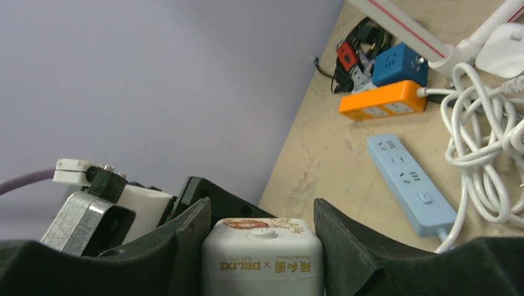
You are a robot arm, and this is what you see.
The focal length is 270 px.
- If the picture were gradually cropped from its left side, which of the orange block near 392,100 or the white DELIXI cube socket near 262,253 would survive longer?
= the orange block
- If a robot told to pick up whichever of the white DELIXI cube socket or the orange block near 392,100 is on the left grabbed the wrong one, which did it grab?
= the orange block
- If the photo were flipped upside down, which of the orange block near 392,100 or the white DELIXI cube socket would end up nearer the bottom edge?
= the orange block
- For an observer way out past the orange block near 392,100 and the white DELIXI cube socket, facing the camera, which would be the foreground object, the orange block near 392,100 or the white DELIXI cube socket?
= the orange block
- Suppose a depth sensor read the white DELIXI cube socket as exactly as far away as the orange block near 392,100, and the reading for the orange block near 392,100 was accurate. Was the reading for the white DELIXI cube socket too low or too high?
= too high
